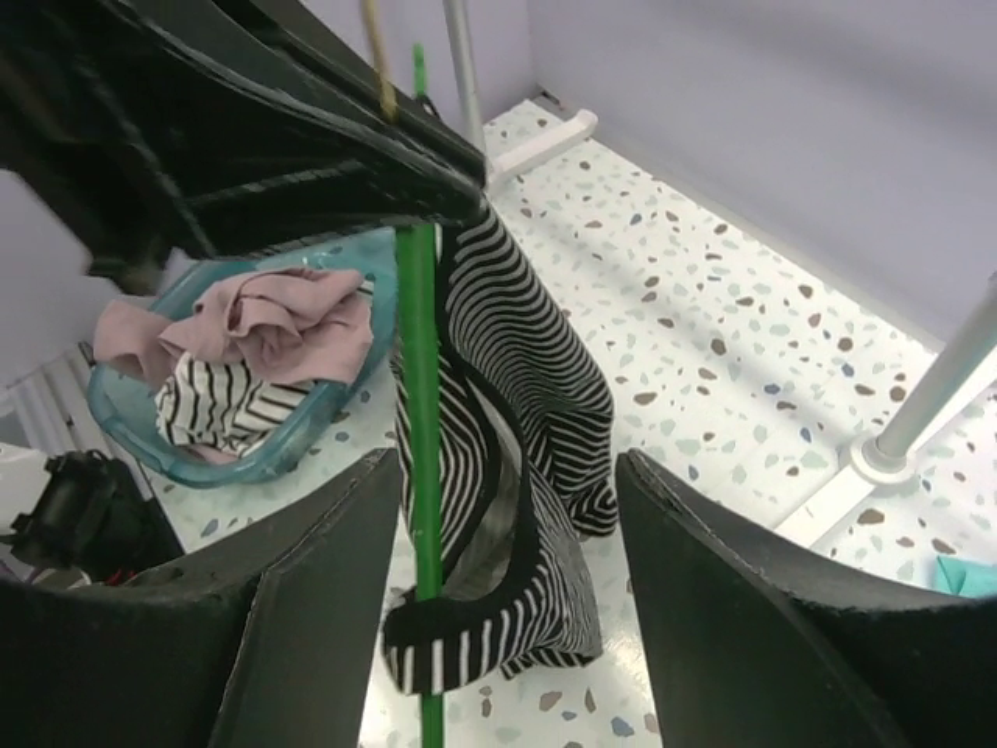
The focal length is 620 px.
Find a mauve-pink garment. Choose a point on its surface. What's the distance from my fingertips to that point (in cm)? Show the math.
Where the fingertips would meet: pixel (505, 457), depth ~ 14.9 cm
Mauve-pink garment: pixel (296, 323), depth ~ 61.4 cm
Forward = object depth - fingertip depth = 61.4 - 14.9 = 46.5 cm
Right of the fingertips ~ -21.3 cm
Down from the fingertips ~ -7.8 cm
Distance = sqrt(forward**2 + right**2 + down**2) = sqrt(46.5**2 + (-21.3)**2 + (-7.8)**2) = 51.7 cm
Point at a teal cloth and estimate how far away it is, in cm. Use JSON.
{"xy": [960, 577], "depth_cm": 49.0}
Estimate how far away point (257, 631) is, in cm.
6.6
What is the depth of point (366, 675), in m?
0.115
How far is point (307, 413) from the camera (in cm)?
57.1
